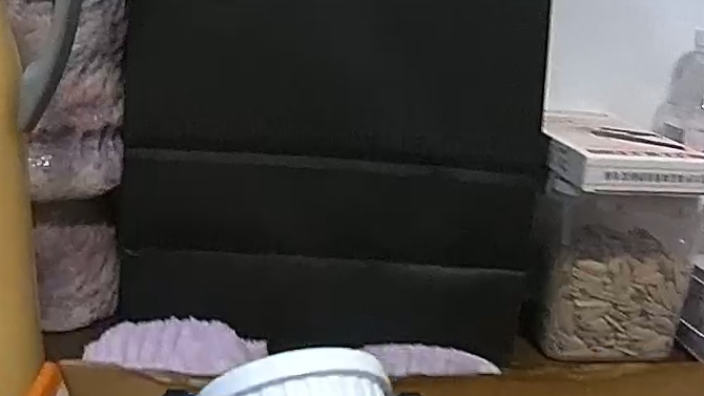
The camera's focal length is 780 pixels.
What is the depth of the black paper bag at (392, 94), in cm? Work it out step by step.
True span ≈ 25.3 cm
Edge pixels: (123, 78), (544, 104)
Span in pixels = √((544 - 123)² + (104 - 78)²) = 422 px
Depth = focal length × true span / span in pixels = 780 × 25.3 / 422 = 46.8 cm
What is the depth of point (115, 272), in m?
0.51
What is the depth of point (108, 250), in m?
0.51
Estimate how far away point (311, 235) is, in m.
0.48
